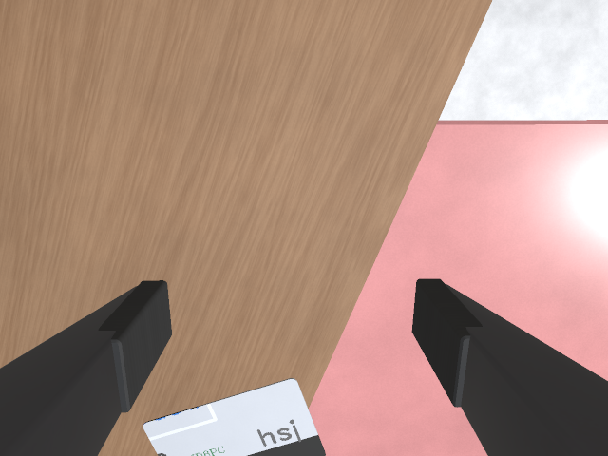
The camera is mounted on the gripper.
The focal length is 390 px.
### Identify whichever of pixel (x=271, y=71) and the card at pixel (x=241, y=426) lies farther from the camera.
The card at pixel (x=241, y=426).

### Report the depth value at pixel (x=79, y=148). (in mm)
Approximately 170 mm.

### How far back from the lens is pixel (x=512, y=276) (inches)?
Approximately 7.5 in.

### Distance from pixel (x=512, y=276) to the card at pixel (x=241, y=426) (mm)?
Approximately 158 mm.

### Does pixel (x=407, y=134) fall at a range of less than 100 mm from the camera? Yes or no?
No.

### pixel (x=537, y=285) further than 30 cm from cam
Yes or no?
No.

